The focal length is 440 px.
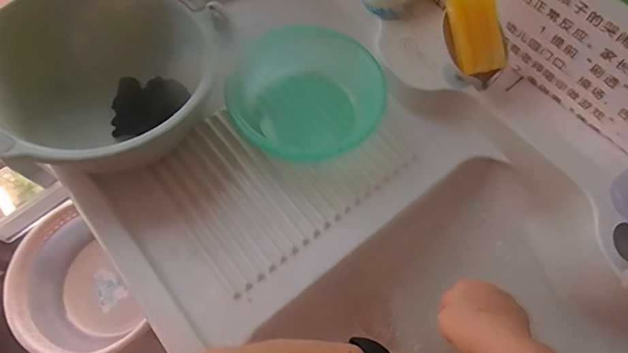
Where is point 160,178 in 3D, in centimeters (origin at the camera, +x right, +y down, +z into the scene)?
(-22.1, 0.2, 62.9)

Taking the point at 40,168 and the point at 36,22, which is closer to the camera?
the point at 36,22

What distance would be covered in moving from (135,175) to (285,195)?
0.21 m

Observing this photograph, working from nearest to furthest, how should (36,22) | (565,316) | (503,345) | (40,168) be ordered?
(503,345) → (36,22) → (565,316) → (40,168)

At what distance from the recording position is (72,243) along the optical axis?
1.09 m

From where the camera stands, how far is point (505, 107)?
651 millimetres

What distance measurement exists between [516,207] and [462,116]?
0.528 ft

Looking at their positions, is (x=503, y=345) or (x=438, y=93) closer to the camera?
(x=503, y=345)

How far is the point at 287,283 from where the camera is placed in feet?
1.88

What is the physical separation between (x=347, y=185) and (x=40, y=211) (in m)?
0.88

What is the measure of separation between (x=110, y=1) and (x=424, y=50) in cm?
47.5

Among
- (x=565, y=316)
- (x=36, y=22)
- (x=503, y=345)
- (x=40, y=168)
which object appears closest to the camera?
(x=503, y=345)

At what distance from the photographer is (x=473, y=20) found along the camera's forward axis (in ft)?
1.86

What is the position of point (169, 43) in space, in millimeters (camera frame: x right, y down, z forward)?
(-216, -198, 652)

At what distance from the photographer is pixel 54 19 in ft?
2.01

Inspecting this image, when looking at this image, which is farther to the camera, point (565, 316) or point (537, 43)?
point (565, 316)

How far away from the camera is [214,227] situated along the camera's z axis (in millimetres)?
605

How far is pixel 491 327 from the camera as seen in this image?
37.2 centimetres

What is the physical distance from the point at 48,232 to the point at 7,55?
58.4 centimetres

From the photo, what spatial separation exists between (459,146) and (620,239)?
0.796 ft

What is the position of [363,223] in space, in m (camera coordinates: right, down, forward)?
(0.069, 0.065, 0.612)

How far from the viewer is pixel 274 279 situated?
1.882 ft

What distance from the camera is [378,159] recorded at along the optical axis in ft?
2.14
